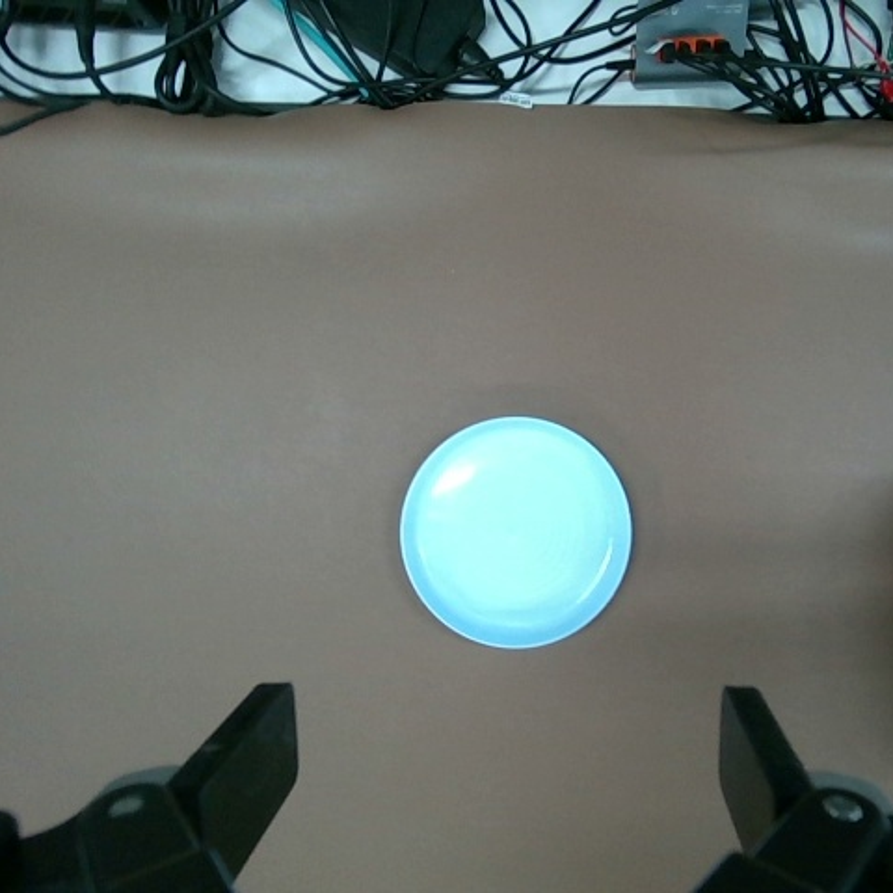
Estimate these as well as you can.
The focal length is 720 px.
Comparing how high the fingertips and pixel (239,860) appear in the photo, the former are higher.
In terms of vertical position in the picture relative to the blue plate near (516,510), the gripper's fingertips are further down.
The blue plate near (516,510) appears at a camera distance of 23.5 inches.
